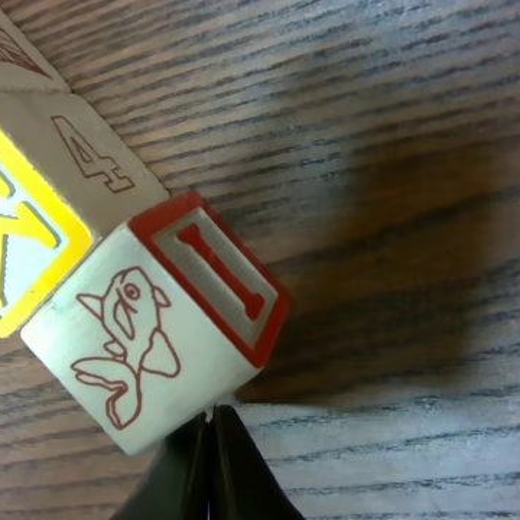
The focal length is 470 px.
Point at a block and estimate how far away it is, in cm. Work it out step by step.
Position in the image: (150, 332)
Endpoints: (96, 251), (225, 394)
Size in the image = sqrt((225 - 96)^2 + (394 - 251)^2) = 193 px
Actual size ≈ 2.6 cm
Distance from the camera = focal length * actual size / size in the image = 470 * 2.6 / 193 = 6.3 cm
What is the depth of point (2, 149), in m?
0.066
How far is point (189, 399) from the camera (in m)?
0.066
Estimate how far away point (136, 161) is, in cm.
9.4
